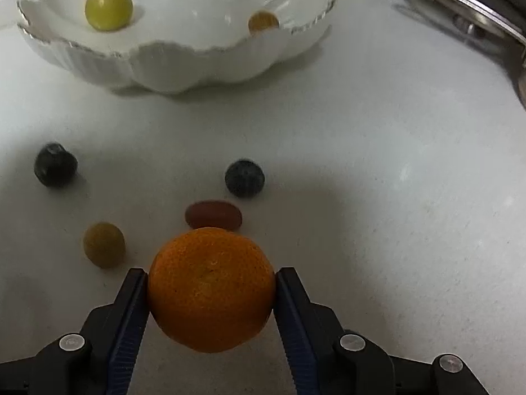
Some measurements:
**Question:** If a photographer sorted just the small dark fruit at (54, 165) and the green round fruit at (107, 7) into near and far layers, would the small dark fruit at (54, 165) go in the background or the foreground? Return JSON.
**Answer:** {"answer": "the foreground"}

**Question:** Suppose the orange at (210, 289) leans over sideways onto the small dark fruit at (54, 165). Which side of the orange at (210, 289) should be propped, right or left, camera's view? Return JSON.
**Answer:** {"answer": "left"}

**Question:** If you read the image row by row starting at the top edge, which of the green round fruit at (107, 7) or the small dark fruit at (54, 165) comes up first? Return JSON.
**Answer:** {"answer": "the green round fruit"}

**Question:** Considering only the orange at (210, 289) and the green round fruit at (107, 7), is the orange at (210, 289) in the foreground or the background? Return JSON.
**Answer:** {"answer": "the foreground"}

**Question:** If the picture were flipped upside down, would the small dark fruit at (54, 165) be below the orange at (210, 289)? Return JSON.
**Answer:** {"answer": "yes"}

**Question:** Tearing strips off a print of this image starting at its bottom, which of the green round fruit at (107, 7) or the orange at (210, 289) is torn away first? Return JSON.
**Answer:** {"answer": "the orange"}

